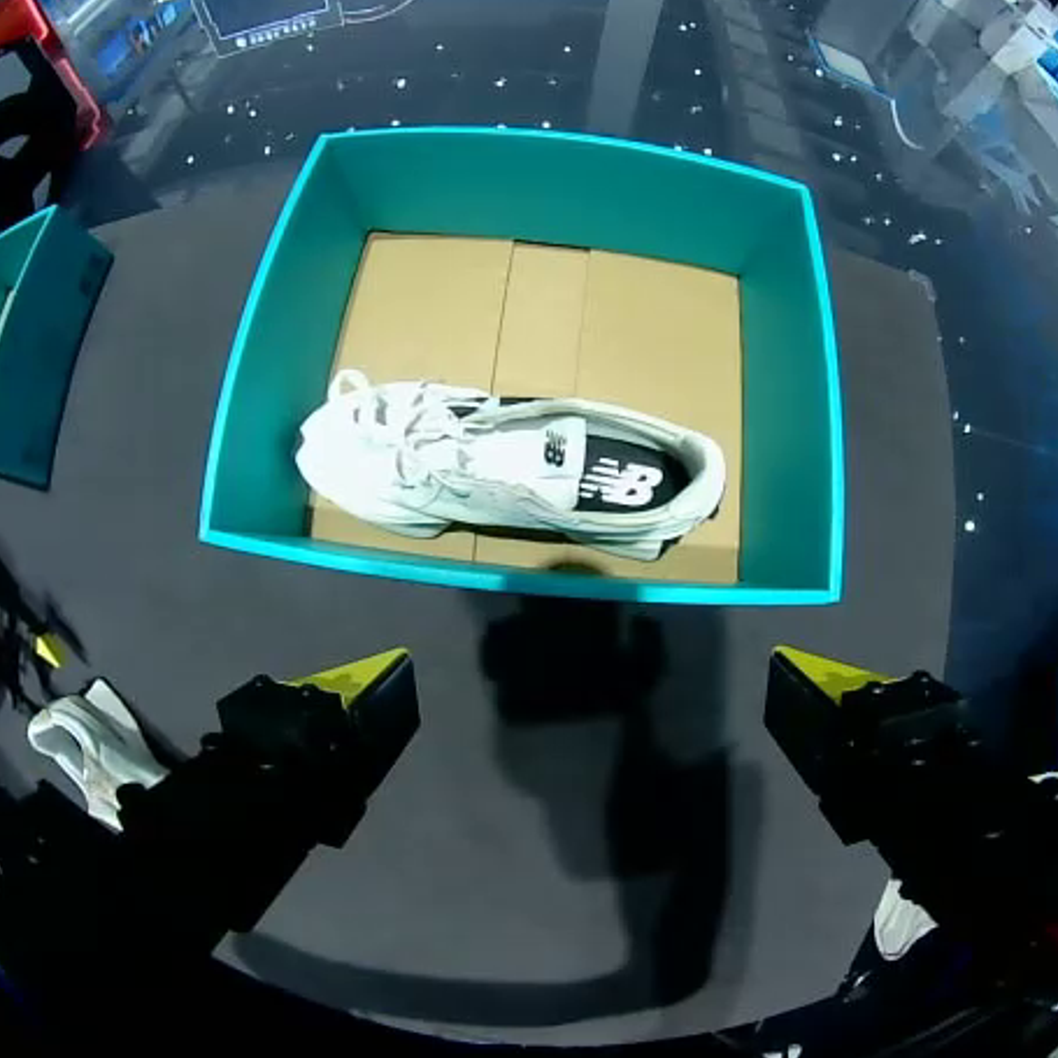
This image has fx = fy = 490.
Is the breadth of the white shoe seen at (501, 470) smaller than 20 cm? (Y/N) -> Y
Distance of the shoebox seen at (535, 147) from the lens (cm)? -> About 28.8 cm
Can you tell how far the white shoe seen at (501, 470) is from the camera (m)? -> About 0.279 m
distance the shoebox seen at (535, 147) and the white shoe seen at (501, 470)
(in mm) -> About 229 mm
